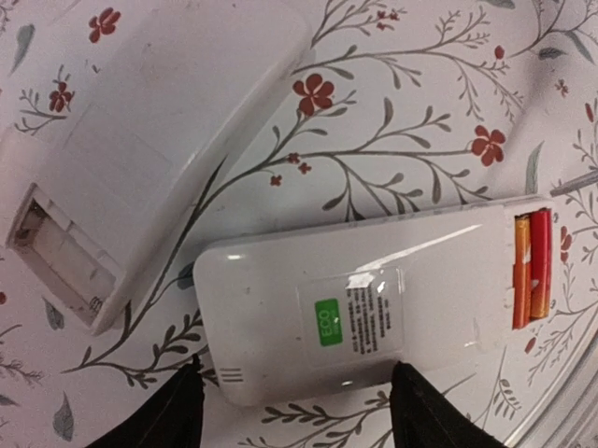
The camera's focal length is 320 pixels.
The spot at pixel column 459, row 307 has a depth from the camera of 3.7in.
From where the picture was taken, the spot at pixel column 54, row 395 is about 4.0in away.
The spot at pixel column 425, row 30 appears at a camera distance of 4.3in.
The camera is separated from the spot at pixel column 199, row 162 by 3.5in.
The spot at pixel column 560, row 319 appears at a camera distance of 4.6in.
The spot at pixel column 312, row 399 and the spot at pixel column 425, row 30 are 6.1in apart.
